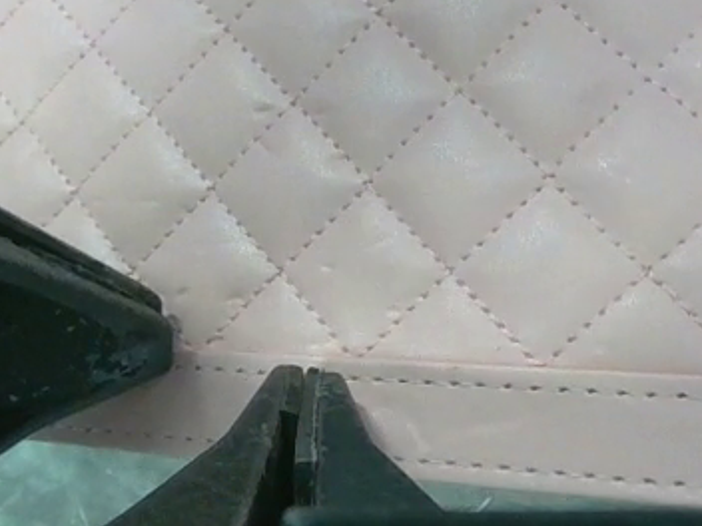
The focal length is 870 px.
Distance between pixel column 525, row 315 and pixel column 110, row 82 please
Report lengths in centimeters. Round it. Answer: 11cm.
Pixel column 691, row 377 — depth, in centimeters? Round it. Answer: 14cm.
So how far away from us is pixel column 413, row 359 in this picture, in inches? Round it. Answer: 6in.
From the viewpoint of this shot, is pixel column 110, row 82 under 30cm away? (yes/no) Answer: Yes.
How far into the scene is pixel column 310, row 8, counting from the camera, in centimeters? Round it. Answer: 18cm.
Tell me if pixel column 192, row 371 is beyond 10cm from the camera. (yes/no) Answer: Yes.
